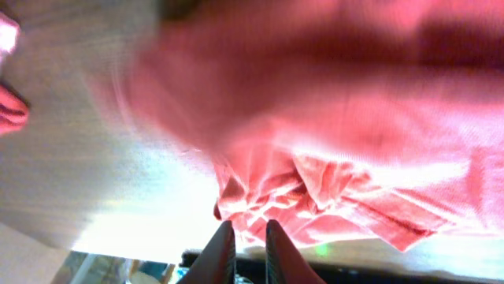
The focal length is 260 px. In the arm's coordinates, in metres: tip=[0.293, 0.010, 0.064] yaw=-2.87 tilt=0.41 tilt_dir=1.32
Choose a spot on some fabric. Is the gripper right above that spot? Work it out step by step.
Fabric: pixel (242, 94)
Going straight down, the gripper lands at: (279, 109)
Gap right in the image ≈ -0.020 m
Gap up in the image ≈ 0.009 m
Image right, in the arm's axes = (cos(yaw), sin(yaw)) = (cos(-2.87), sin(-2.87)) = (-0.963, -0.268)
Image up, in the arm's axes = (-sin(yaw), cos(yaw)) = (0.268, -0.963)
Move = gap right · image right + gap up · image up = -0.020 · (-0.963, -0.268) + 0.009 · (0.268, -0.963) = (0.022, -0.003) m
New position = tip + move = (0.293, 0.010) + (0.022, -0.003) = (0.315, 0.007) m
Distance to move = √(0.022² + (-0.003)²) = 0.022 m
Lined up (within 0.02 m)? 0.022 ≥ 0.02, so no
